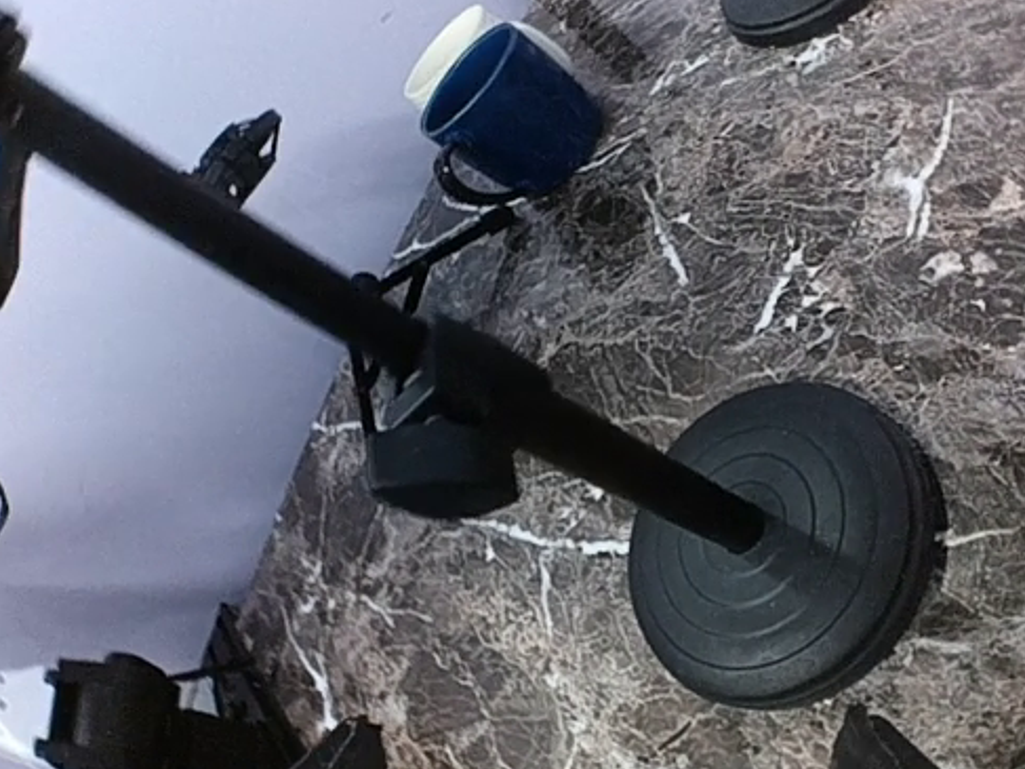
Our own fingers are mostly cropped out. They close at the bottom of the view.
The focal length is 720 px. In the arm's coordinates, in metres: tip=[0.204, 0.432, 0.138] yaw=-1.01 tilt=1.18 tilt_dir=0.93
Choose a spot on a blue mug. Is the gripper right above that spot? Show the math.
Blue mug: at (506, 112)
Spot straight below the gripper: (912, 766)
Gap right in the picture ~ -0.131 m
Gap up in the picture ~ 0.344 m
Picture right, in the arm's axes = (cos(yaw), sin(yaw)) = (cos(-1.01), sin(-1.01)) = (0.532, -0.847)
Picture up, in the arm's axes = (-sin(yaw), cos(yaw)) = (0.847, 0.532)
Move = gap right * picture right + gap up * picture up = -0.131 * (0.532, -0.847) + 0.344 * (0.847, 0.532) = (0.222, 0.294) m
Goal = tip + move = (0.204, 0.432) + (0.222, 0.294) = (0.426, 0.726) m
Distance to move = sqrt(0.222**2 + 0.294**2) = 0.368 m
Lined up (within 0.02 m)? 0.368 >= 0.02, so no
